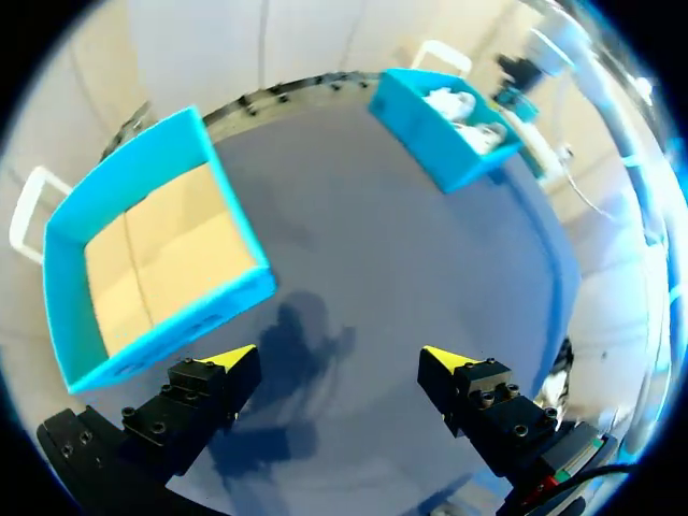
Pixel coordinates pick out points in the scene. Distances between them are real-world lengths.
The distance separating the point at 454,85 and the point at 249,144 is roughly 0.679 m.
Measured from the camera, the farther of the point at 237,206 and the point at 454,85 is the point at 454,85.
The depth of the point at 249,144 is 0.390 m.
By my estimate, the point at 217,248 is 0.320 m from the camera.
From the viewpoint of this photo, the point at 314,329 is 0.328 m away.
